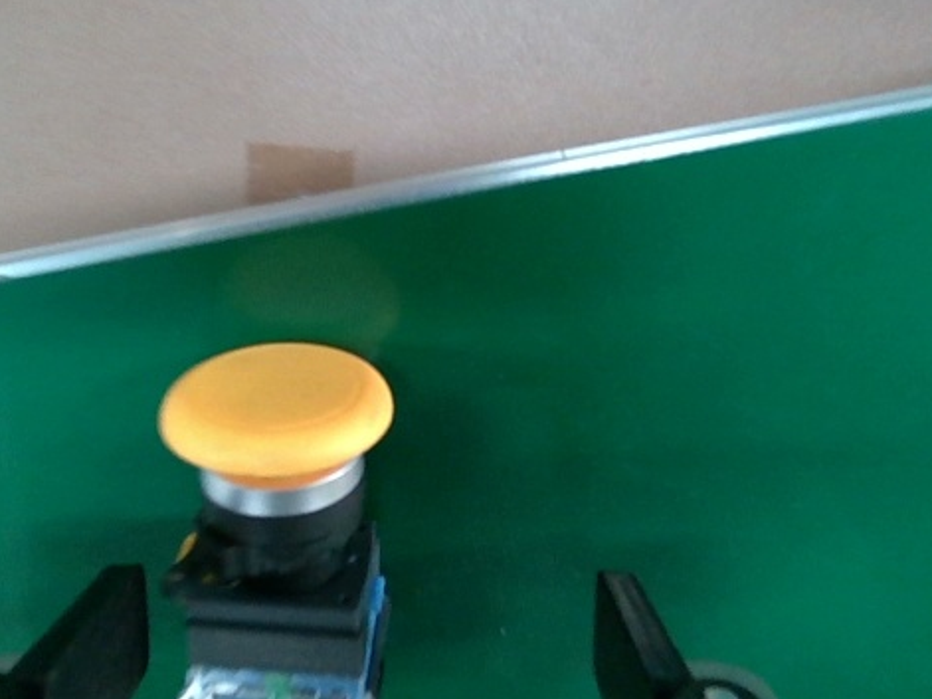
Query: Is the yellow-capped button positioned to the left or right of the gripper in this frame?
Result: left
